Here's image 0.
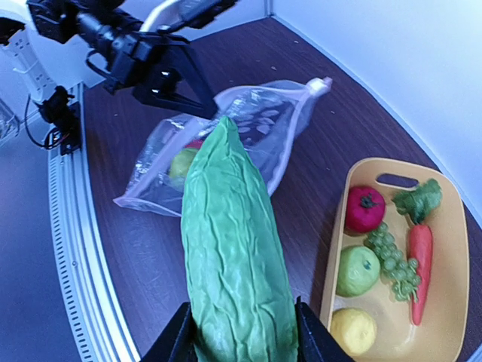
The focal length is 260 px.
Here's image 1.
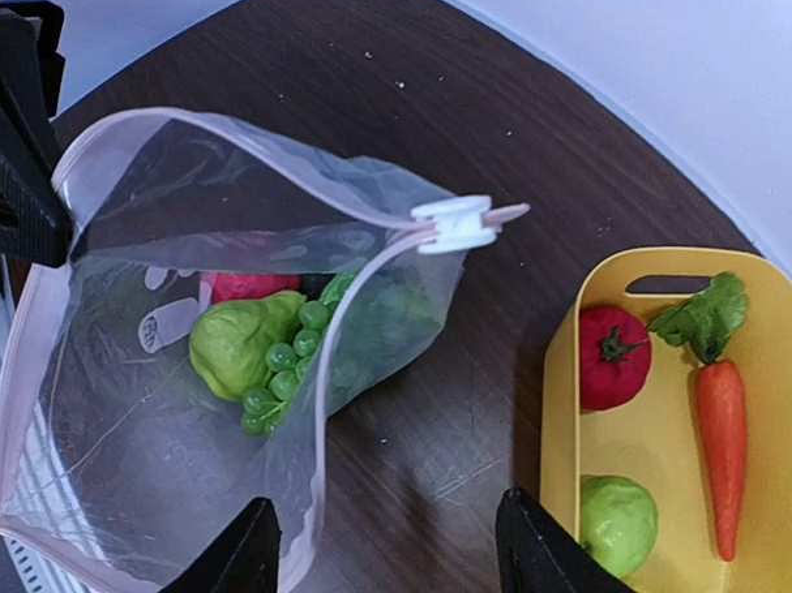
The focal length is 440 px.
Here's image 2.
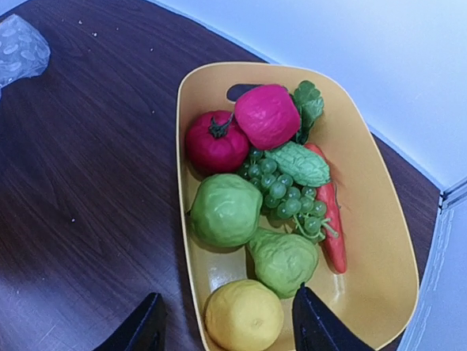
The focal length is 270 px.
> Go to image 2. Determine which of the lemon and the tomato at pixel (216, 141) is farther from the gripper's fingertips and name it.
The tomato.
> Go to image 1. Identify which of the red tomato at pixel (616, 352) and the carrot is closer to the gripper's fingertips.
The red tomato.
